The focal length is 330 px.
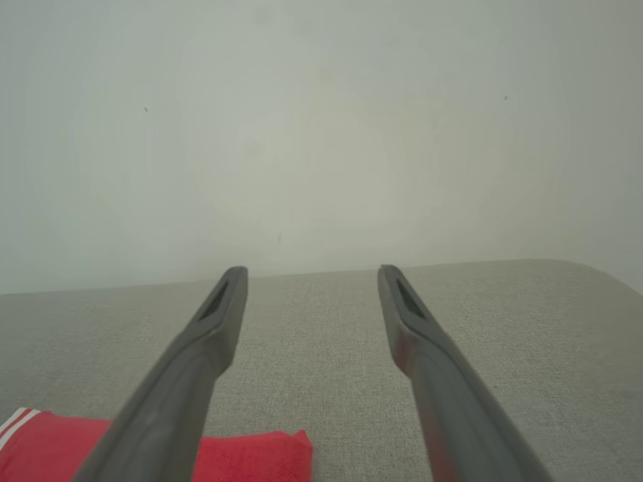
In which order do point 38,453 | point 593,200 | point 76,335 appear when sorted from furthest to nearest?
point 593,200
point 76,335
point 38,453

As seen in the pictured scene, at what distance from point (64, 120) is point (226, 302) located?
0.63 m

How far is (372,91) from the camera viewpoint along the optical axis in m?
0.47

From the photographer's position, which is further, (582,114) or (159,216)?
(159,216)

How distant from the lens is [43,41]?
48.4 centimetres

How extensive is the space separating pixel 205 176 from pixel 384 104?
1.008 ft

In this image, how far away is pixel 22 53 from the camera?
0.49m

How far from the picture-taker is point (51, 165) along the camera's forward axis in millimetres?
565

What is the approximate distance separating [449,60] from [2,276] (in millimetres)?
938

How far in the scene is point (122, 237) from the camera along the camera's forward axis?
0.61 metres

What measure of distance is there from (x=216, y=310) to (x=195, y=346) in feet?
0.04

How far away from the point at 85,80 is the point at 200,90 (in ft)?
0.62

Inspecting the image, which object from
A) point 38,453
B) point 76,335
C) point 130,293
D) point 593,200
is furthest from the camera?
point 593,200

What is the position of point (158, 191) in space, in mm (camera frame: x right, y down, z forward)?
(-282, -86, 566)

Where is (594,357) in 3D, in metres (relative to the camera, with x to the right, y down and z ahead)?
(0.215, 0.092, 0.253)

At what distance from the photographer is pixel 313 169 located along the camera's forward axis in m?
0.53

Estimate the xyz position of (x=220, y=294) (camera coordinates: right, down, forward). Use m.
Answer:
(-0.029, 0.015, 0.094)

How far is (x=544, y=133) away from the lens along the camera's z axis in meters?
0.47

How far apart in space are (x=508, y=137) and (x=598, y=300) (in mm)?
262

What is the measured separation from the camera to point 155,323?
0.34 metres

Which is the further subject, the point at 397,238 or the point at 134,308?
the point at 397,238

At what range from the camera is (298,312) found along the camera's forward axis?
0.34m
